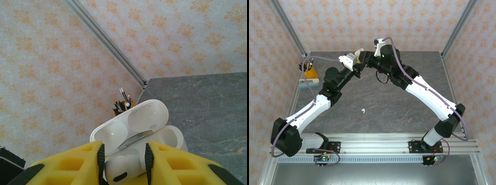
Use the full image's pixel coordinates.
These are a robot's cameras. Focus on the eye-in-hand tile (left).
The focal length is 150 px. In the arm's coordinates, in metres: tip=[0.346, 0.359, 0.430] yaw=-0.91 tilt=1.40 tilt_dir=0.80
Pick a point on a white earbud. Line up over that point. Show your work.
White earbud: at (120, 169)
Going straight down, the gripper lands at: (135, 154)
Gap right in the picture ≈ -0.011 m
Gap up in the picture ≈ -0.008 m
Picture right, in the arm's axes = (cos(yaw), sin(yaw)) = (cos(-0.91), sin(-0.91)) = (0.614, -0.790)
Picture up, in the arm's axes = (-sin(yaw), cos(yaw)) = (0.790, 0.614)
Move = gap right × picture right + gap up × picture up = -0.011 × (0.614, -0.790) + (-0.008) × (0.790, 0.614) = (-0.013, 0.004) m
New position = tip + move = (0.346, 0.359) + (-0.013, 0.004) = (0.333, 0.363) m
Distance to move = √((-0.013)² + 0.004²) = 0.014 m
Lined up to begin with (within 0.02 m)? 0.014 < 0.02, so yes
